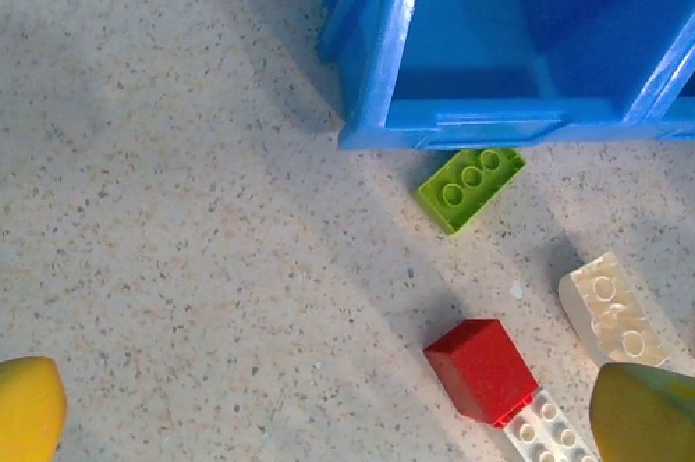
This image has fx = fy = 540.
left or right: which way should the lime brick at [471, 185] move to be centred horizontally in the shot? -> left
To place the long white brick at [555, 459] at the horizontal centre of the image, should we move it left or right? -> left
From the gripper, is the blue tray at [500, 120] toward the left or right edge of the image? -> right
